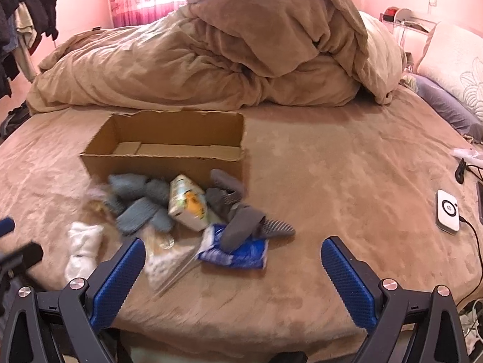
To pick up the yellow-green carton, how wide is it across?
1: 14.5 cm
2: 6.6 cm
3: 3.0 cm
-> 2
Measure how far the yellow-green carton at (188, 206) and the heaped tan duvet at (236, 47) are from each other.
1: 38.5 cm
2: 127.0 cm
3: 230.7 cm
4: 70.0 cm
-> 1
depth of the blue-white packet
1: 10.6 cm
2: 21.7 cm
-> 2
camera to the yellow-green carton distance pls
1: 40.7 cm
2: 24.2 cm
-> 2
